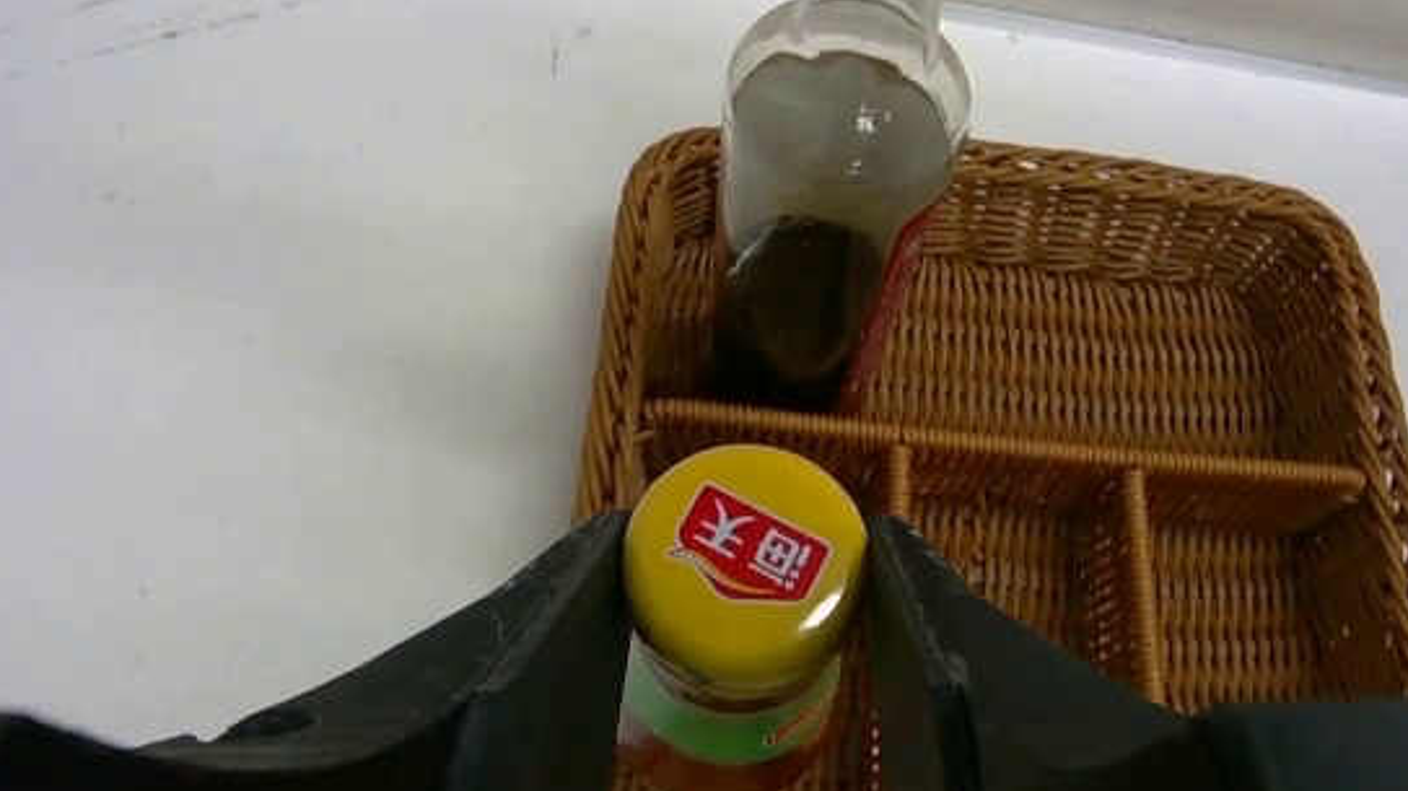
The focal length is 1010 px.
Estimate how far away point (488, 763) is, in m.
0.077
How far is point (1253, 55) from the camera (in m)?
0.532
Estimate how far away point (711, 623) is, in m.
0.139
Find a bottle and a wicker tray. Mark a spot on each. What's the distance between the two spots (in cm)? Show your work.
Bottle: at (846, 102), depth ~ 24.6 cm
Wicker tray: at (1137, 413), depth ~ 41.7 cm
Gap in the image plane ~ 15.1 cm
Depth gap = 41.7 - 24.6 = 17.1 cm
Total distance = sqrt(gap in the image plane**2 + depth gap**2) = sqrt(15.1**2 + 17.1**2) = 22.8 cm
